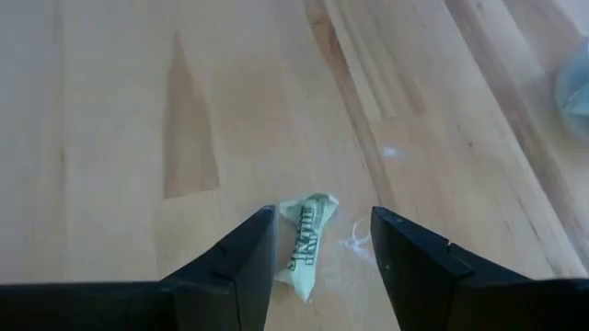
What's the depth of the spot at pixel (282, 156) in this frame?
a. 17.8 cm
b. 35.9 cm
a
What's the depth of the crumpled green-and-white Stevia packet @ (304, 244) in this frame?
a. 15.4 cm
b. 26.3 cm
a
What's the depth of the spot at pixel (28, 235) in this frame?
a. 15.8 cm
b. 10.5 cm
a
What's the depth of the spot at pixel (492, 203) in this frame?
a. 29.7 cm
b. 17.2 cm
b
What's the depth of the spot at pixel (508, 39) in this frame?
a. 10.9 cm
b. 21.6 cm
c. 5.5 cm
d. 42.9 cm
b
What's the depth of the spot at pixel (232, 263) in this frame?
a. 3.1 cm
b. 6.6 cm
b
